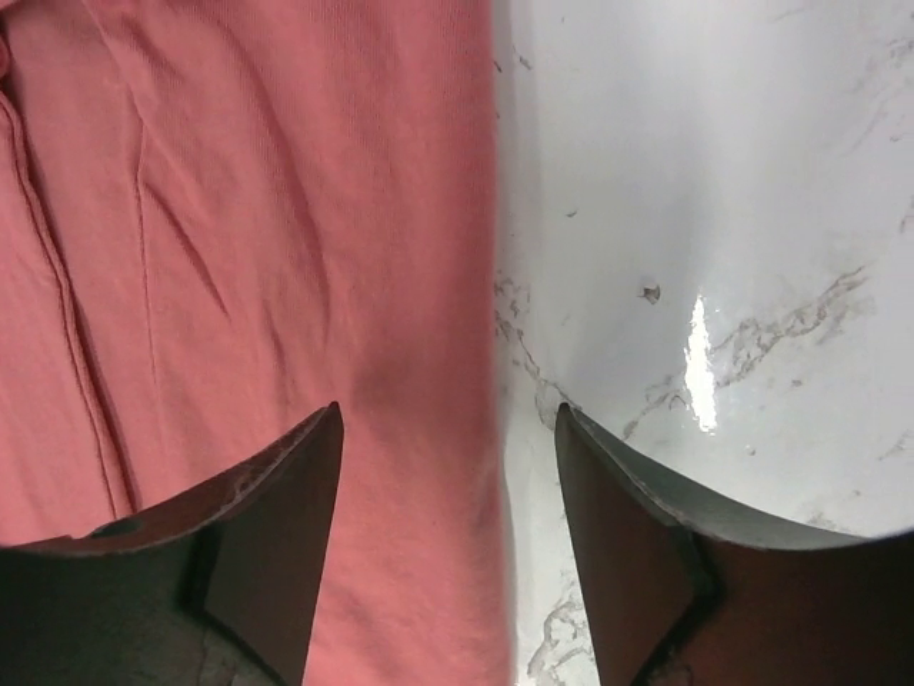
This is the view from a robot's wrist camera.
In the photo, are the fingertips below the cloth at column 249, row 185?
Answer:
Yes.
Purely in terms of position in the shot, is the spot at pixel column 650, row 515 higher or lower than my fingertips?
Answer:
In the shot, the spot at pixel column 650, row 515 appears lower than the fingertips.
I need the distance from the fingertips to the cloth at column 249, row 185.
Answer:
The distance separating the cloth from the fingertips is 8.6 centimetres.
